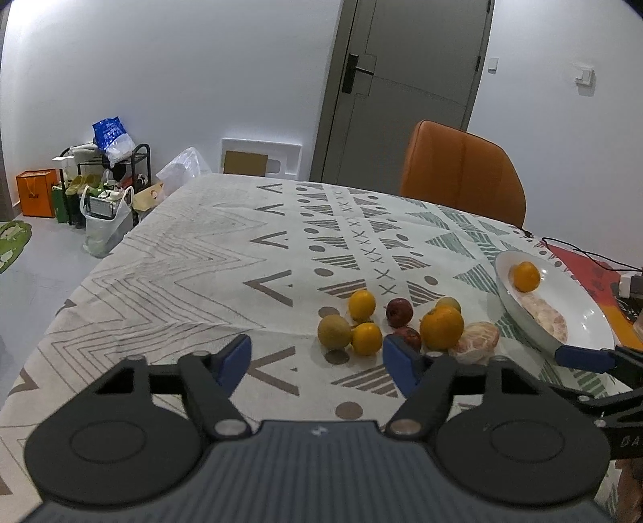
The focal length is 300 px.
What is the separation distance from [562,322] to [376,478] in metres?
0.35

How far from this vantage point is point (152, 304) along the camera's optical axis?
218 mm

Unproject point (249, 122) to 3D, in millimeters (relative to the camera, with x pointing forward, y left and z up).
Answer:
(1492, 387, 815)

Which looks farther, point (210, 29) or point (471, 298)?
point (210, 29)

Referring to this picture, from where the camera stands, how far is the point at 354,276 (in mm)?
294

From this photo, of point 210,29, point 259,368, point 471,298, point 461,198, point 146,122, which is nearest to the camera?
point 259,368

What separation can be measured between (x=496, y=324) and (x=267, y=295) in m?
0.24

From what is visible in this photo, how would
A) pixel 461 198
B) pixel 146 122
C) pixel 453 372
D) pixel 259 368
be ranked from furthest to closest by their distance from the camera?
pixel 146 122 → pixel 461 198 → pixel 259 368 → pixel 453 372

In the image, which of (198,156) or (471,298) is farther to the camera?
(198,156)

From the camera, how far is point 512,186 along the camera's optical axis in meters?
0.77

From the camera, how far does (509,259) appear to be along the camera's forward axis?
344 millimetres

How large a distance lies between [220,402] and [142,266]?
23.7cm

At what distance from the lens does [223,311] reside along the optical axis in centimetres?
22.8

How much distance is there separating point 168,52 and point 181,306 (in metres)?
1.74

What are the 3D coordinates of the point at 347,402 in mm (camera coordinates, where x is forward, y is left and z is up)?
(185, -19, -89)

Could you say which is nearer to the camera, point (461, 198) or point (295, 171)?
point (461, 198)

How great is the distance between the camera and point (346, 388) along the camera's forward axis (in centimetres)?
19.5

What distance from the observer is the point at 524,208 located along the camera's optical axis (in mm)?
771

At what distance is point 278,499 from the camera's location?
0.04 m

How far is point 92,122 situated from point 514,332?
2.20 meters

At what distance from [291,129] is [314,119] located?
0.14 meters

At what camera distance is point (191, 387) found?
0.08m

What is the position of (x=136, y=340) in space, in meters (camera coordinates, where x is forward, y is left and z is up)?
(0.187, 0.135, -0.053)
